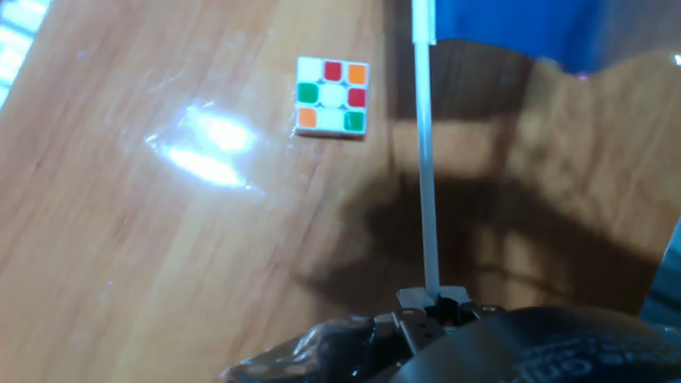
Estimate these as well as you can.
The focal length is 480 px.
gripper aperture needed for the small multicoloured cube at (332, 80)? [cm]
Approx. 6cm.
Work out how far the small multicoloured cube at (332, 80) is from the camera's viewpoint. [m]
Approx. 0.37m.
